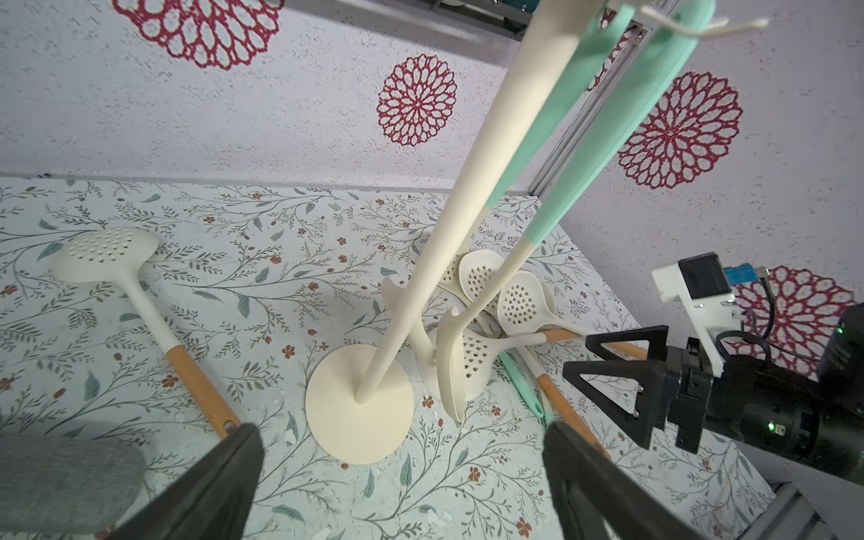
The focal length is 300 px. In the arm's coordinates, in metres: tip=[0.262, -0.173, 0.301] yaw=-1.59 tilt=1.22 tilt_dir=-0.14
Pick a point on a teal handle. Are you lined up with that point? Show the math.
Teal handle: pixel (643, 85)
Where the gripper would land if it went straight down: (325, 520)
Gap right in the picture ≈ 0.061 m
Gap up in the picture ≈ 0.090 m
Picture right, in the arm's axes = (cos(yaw), sin(yaw)) = (cos(-1.59), sin(-1.59)) = (-0.019, -1.000)
Picture up, in the arm's axes = (-sin(yaw), cos(yaw)) = (1.000, -0.019)
Move = gap right × picture right + gap up × picture up = 0.061 × (-0.019, -1.000) + 0.090 × (1.000, -0.019) = (0.089, -0.063) m
Target = tip + move = (0.262, -0.173) + (0.089, -0.063) = (0.351, -0.236) m
Distance to move = √(0.089² + (-0.063)²) = 0.109 m
Lined up (within 0.02 m)? 0.109 ≥ 0.02, so no
